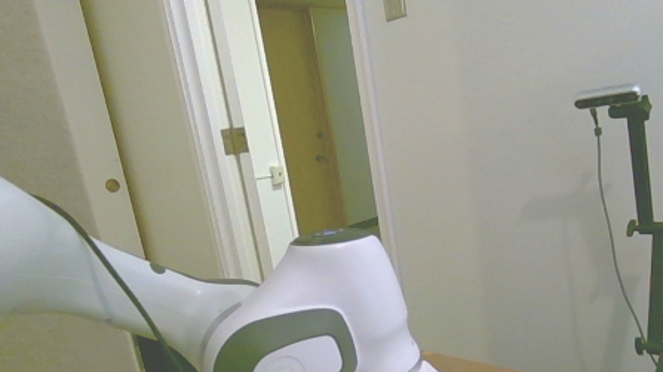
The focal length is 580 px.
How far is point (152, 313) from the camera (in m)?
0.496
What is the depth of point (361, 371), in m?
0.485
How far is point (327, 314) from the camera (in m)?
0.451
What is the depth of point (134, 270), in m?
0.483
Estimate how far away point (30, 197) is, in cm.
37.5
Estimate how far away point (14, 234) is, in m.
0.353
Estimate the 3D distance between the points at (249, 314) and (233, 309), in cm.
3.2
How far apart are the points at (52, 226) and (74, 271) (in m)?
0.057
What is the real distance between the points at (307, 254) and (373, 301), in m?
0.065
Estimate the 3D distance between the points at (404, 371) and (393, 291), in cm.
7.2
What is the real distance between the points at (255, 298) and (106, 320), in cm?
13.2
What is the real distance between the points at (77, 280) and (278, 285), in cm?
15.1
